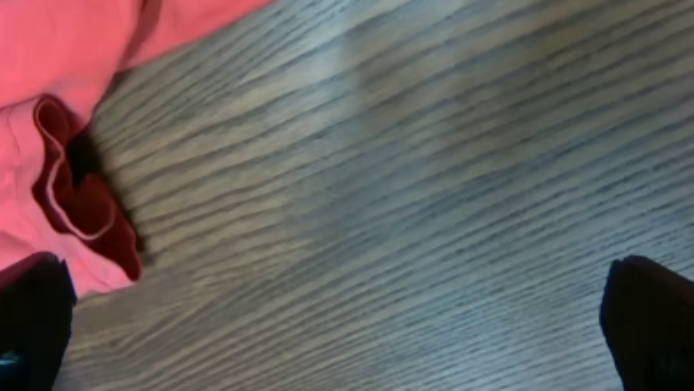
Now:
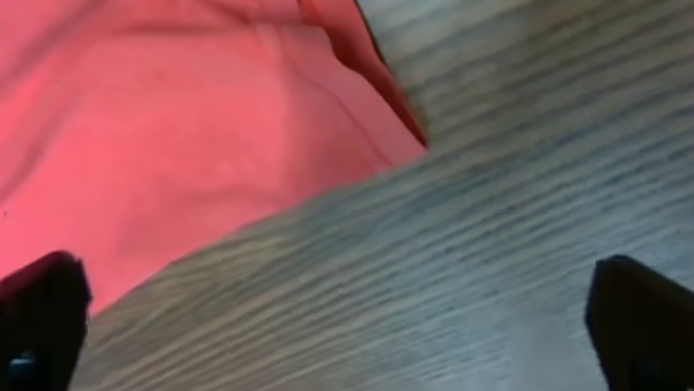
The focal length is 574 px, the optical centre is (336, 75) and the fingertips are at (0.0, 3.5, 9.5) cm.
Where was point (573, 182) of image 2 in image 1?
[569, 190]
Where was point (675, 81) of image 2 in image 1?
[657, 102]
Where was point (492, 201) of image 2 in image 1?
[497, 207]
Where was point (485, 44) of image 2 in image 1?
[492, 70]
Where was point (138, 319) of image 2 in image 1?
[177, 316]
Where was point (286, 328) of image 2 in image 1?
[311, 323]
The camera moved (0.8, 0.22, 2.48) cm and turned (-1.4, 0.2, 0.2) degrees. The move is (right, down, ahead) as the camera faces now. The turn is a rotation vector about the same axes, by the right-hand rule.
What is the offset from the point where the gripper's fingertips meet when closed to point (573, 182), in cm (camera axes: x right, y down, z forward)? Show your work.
In image 1: (569, 190)
Lens distortion: small
Corrected for the turn = (569, 190) rotated by (1.4, -0.2, -0.2) degrees = (566, 175)
Shift in x = 566 - 573 = -7 px, too small to triangulate
Estimated depth ≈ 17.2 cm
Right of the camera = (x - centre x) * depth / focal length = (573 - 336) * 17.2 / 574 = 7.1 cm
Down from the camera = (y - centre y) * depth / focal length = (182 - 75) * 17.2 / 574 = 3.2 cm
From the fingertips = (right, down, depth) - fingertips = (7.1, 3.2, 17.2) - (0.0, 3.5, 9.5) = (7.1, -0.3, 7.7) cm
Would the fingertips close on that exact spot? no
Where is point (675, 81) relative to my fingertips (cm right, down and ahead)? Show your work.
In image 1: (657, 102)
Lens distortion: small
Corrected for the turn = (657, 102) rotated by (1.4, -0.2, -0.2) degrees = (654, 87)
Shift in x = 654 - 675 = -21 px
Pixels from centre = 654 - 336 = 318 px
Depth = (focal length * move right - pixels from centre * move ahead) / shift = (574 * 0.8 - 318 * 2.48) / (-21) = (459.2 - 788.64) / (-21) = -329.44 / (-21) = 15.7 cm
Right of the camera = (x - centre x) * depth / focal length = (675 - 336) * 15.7 / 574 = 9.3 cm
Down from the camera = (y - centre y) * depth / focal length = (81 - 75) * 15.7 / 574 = 0.2 cm
From the fingertips = (right, down, depth) - fingertips = (9.3, 0.2, 15.7) - (0.0, 3.5, 9.5) = (9.3, -3.3, 6.2) cm
Would the fingertips close on that exact spot? no
